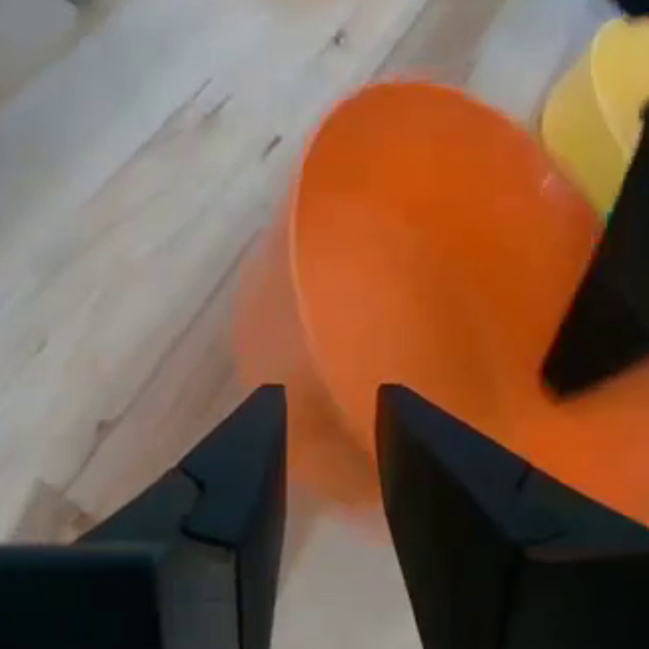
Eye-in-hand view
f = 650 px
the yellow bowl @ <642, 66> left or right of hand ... Right.
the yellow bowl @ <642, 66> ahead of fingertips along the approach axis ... 28.3 centimeters.
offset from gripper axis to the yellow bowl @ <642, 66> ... 19.1 centimeters to the right and 5.9 centimeters up.
